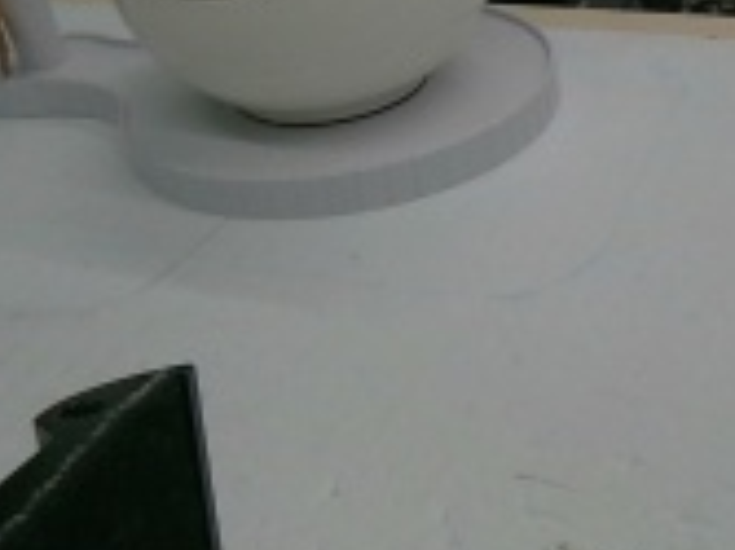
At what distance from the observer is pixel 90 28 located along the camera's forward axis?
1.728 ft

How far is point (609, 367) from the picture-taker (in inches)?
9.49

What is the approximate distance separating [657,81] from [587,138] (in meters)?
0.054

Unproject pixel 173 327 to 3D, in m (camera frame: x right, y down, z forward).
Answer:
(-0.054, 0.016, 0.292)

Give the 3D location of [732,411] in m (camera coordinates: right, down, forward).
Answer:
(0.088, 0.033, 0.219)

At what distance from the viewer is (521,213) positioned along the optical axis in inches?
12.25

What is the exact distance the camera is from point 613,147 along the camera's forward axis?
33.8 cm

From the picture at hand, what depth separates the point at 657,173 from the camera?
0.318 meters

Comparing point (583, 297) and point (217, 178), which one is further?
point (217, 178)

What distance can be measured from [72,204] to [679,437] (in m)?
0.240

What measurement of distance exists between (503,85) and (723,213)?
105 mm

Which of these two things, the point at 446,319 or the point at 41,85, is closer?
the point at 446,319

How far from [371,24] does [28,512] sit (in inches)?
10.58

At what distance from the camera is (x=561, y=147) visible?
0.344m

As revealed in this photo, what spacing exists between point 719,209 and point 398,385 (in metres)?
0.122

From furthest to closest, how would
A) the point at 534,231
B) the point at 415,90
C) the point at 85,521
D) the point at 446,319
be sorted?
the point at 415,90 > the point at 534,231 > the point at 446,319 > the point at 85,521

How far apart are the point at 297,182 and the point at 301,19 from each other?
0.051 meters

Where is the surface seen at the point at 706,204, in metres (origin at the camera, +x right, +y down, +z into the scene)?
(0.109, -0.023, 0.297)

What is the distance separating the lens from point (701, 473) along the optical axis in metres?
0.205

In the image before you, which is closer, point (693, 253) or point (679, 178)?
point (693, 253)

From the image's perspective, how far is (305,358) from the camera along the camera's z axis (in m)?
0.269

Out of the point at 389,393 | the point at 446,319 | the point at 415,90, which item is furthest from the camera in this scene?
the point at 415,90

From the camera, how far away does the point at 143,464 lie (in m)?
0.080
